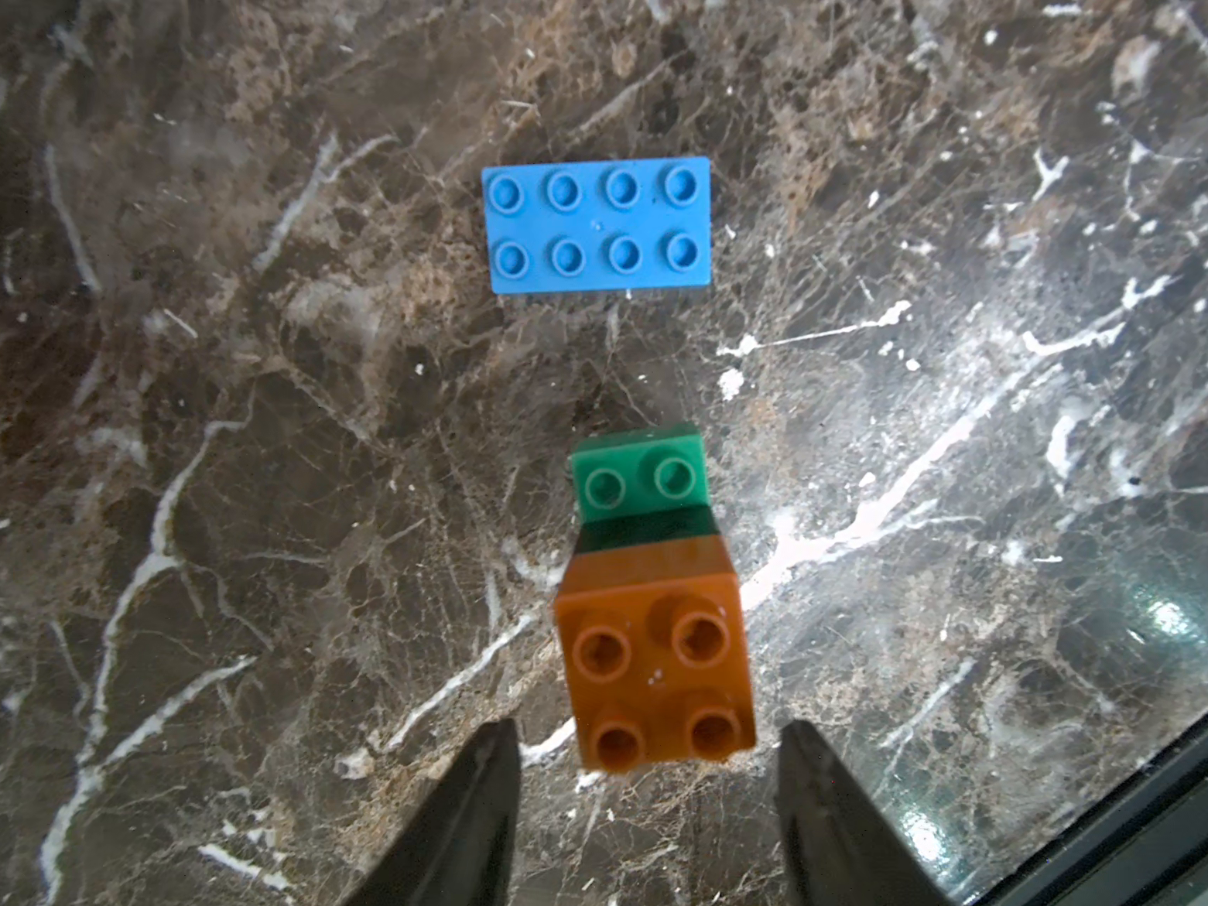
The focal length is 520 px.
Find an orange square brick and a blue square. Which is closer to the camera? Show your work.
Orange square brick: at (648, 611), depth ≈ 8.6 cm
Blue square: at (586, 224), depth ≈ 14.7 cm
Compare the depths: 8.6 < 14.7
Answer: orange square brick
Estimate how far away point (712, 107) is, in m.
0.159
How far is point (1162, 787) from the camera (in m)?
0.204
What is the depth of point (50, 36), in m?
0.157
